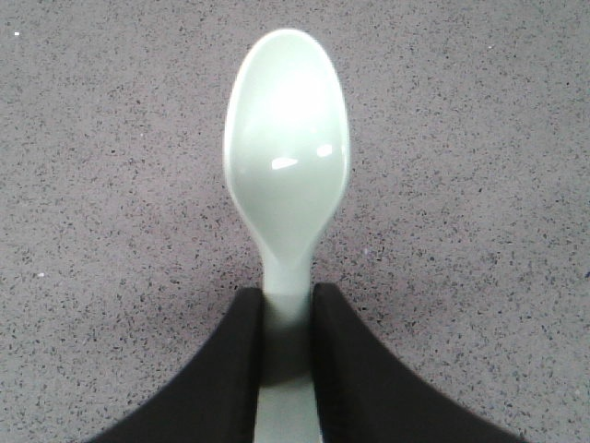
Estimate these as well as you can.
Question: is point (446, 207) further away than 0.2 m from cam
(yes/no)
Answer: yes

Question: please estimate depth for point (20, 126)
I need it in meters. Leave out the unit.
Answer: 0.363

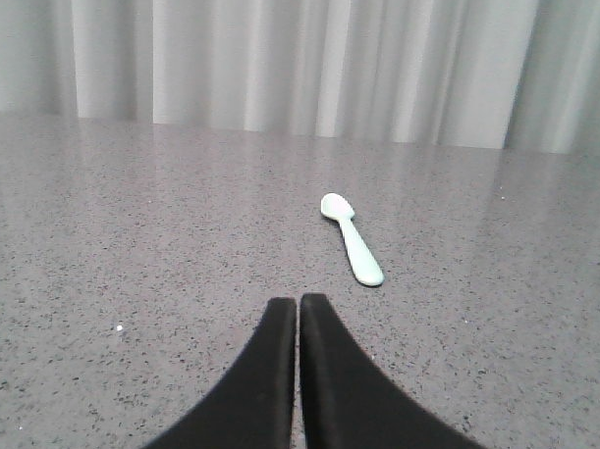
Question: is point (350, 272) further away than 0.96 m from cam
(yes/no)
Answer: no

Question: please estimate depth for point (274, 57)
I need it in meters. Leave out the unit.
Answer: 0.749

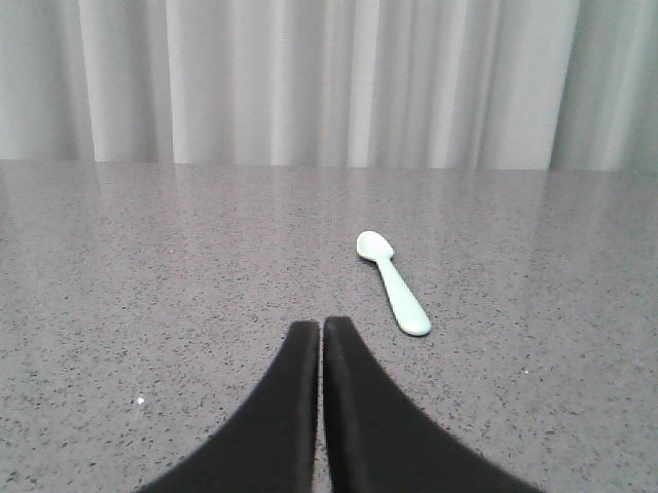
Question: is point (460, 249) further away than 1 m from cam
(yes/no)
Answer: no

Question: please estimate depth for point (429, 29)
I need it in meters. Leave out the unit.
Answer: 0.735

